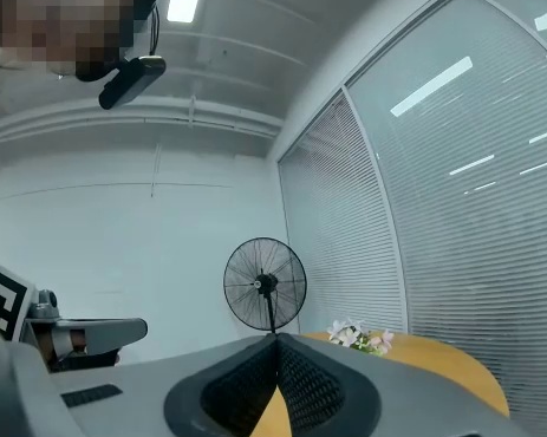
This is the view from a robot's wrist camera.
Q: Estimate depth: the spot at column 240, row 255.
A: 145 cm.
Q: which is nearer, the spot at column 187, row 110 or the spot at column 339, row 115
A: The spot at column 339, row 115.
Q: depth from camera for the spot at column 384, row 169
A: 91 cm.
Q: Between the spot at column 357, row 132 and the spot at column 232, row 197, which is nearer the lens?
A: The spot at column 357, row 132.
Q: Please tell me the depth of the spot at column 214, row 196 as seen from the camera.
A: 187 cm.
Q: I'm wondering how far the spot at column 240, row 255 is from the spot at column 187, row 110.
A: 154 cm.
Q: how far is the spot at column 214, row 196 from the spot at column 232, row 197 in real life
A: 19 cm.
